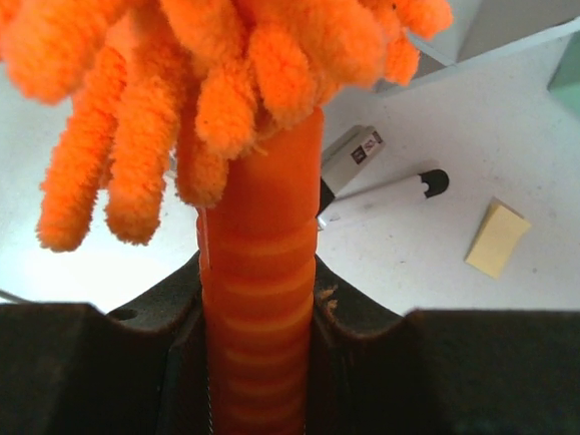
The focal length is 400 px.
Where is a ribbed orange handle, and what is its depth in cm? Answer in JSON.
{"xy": [257, 239], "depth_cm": 7.6}
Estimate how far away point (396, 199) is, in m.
0.42
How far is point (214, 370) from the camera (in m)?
0.09
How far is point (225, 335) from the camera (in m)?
0.09
